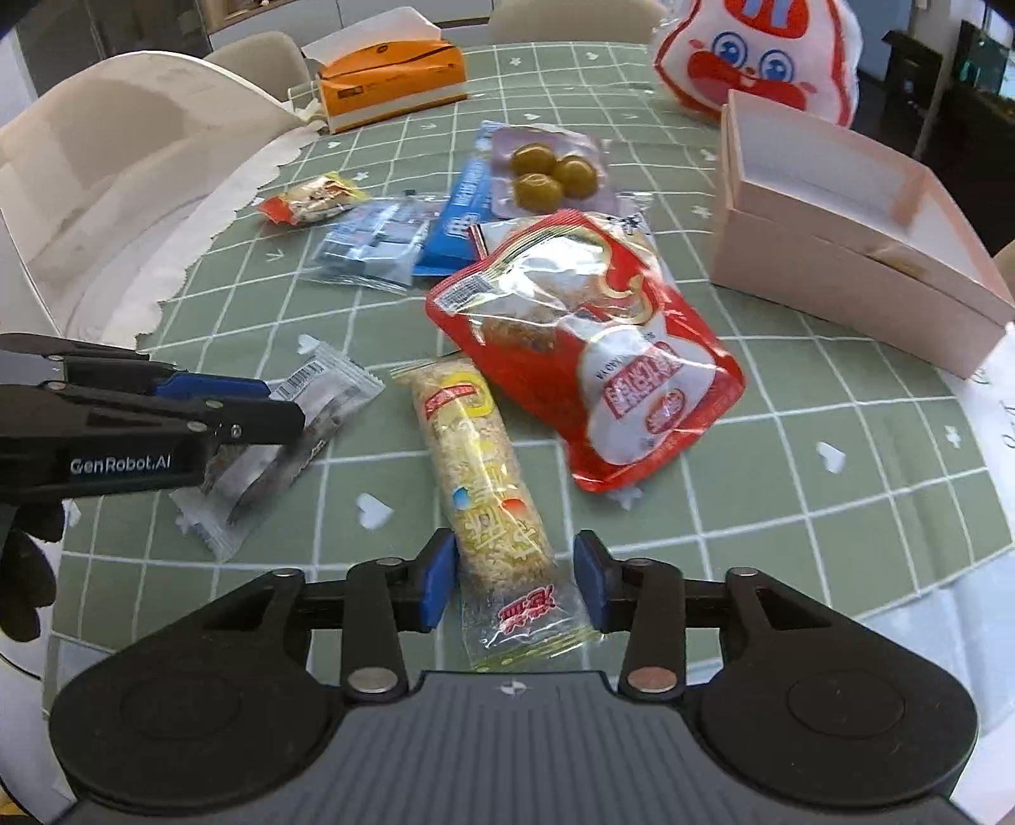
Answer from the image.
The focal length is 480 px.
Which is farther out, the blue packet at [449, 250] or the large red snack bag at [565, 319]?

blue packet

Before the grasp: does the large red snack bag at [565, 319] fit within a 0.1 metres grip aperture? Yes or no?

yes

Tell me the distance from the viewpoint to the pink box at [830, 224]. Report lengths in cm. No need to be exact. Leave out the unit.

18

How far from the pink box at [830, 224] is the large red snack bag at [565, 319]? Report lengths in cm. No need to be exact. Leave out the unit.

15

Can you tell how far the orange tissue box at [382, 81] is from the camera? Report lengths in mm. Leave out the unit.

378

